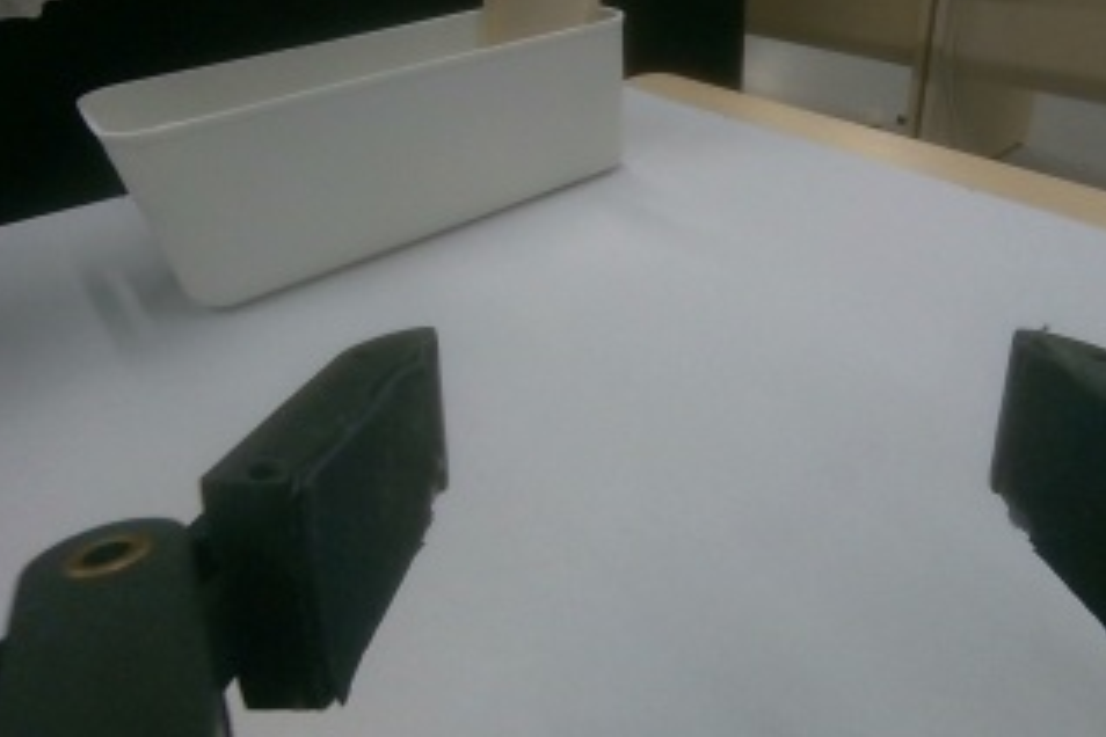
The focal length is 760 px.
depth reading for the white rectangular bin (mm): 358
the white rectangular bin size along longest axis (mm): 258
